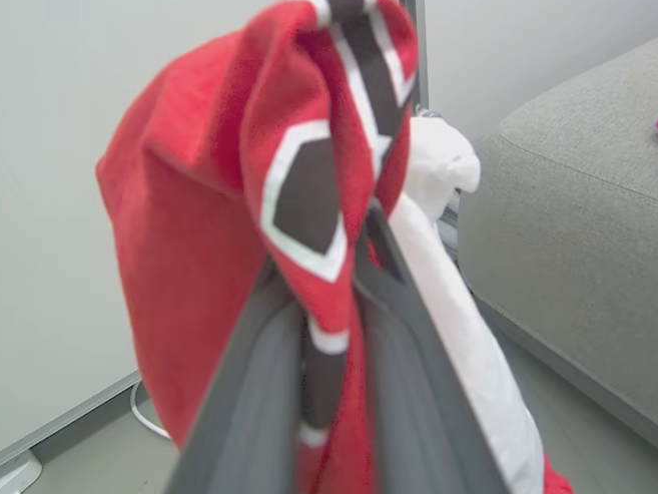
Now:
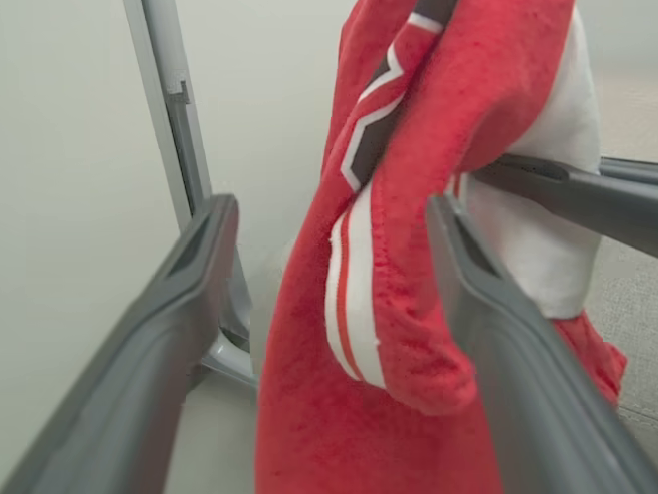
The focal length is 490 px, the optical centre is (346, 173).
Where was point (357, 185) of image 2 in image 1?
moved
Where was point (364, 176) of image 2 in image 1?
moved
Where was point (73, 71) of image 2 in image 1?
out of view
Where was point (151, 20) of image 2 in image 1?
out of view
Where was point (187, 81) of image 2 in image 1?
out of view
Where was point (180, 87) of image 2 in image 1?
out of view
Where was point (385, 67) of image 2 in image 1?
moved
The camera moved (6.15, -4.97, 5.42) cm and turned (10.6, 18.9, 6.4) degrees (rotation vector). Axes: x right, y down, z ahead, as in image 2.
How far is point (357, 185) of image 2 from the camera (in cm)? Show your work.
Same point in image 1: it moved, so can't triangulate
Estimated depth ≈ 12.8 cm
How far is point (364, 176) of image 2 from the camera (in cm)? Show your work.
Same point in image 1: it moved, so can't triangulate
Estimated depth ≈ 12.7 cm
